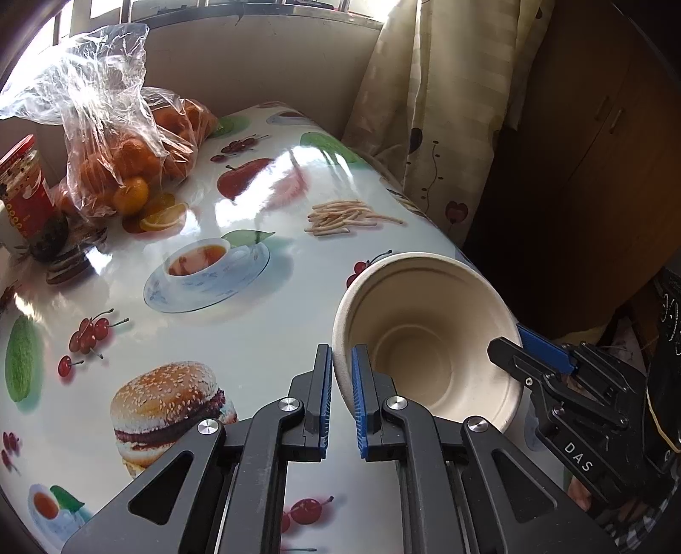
Q: How far into the scene is the bowl at (425, 341), counting from the camera?
(A) 349 mm
(B) 178 mm
(C) 249 mm
(D) 127 mm
A: (B)
Q: How far does the camera sit from pixel (334, 65)?
(A) 747 mm
(B) 215 mm
(C) 401 mm
(D) 1392 mm
A: (C)
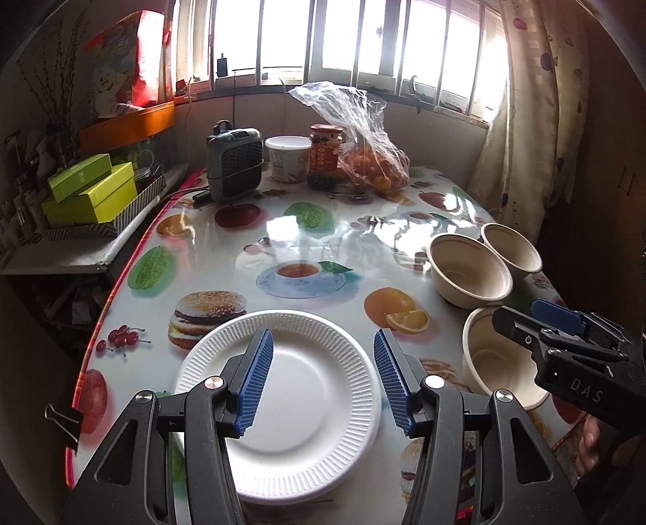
Q: How far into the scene is the jar at (324, 156), counting from the camera?
(A) 801 mm
(B) 2483 mm
(C) 455 mm
(D) 1410 mm
A: (C)
Q: How far does the camera sit from the small heater at (234, 166)?
(A) 606 mm
(B) 395 mm
(C) 257 mm
A: (B)
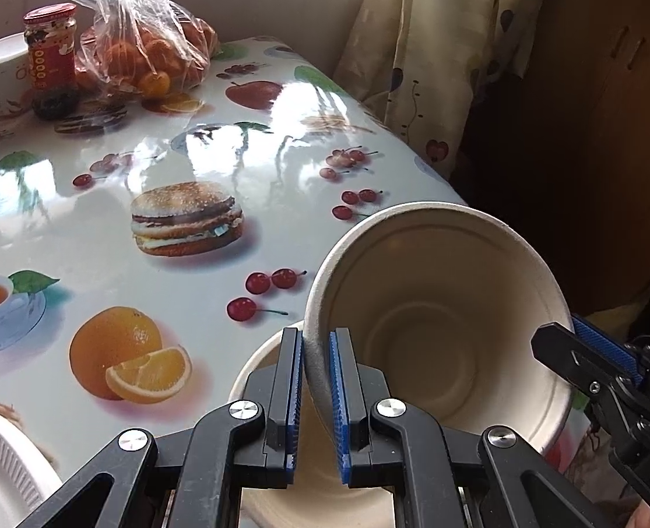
Q: How far into the scene is the tilted beige paper bowl at (437, 323), counting from the camera?
(A) 377 mm
(B) 1620 mm
(C) 182 mm
(D) 781 mm
A: (C)
Q: How far does the camera sit from the fruit-print bench at (111, 206)?
(A) 159 mm
(B) 59 mm
(C) 260 mm
(D) 97 mm
A: (C)
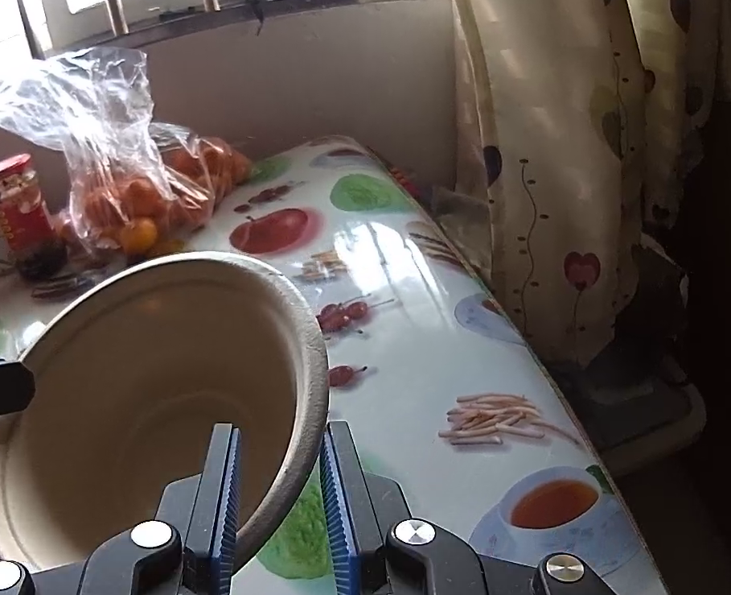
Q: How far into the scene is the bowl at (163, 399), counting from the camera?
(A) 175 mm
(B) 93 mm
A: (A)
Q: How far does the camera sit from pixel (540, 372)?
(A) 307 mm
(B) 516 mm
A: (A)
